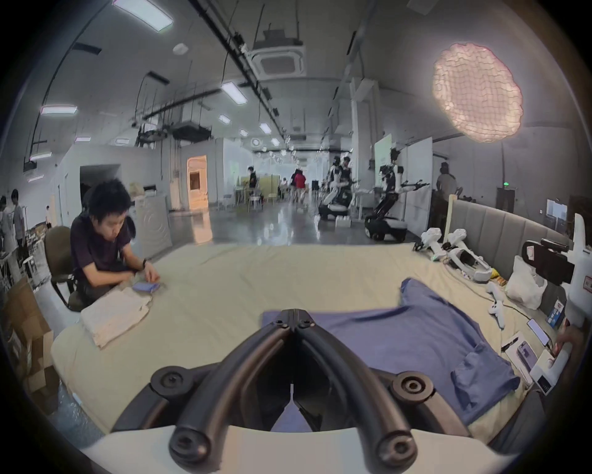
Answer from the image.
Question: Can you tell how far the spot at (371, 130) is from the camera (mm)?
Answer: 4961

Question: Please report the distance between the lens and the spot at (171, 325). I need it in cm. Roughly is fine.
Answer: 39

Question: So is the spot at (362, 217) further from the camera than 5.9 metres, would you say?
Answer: no

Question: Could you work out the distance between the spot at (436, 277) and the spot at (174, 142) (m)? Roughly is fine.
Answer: 8.47

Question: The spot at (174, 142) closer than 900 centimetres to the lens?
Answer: yes

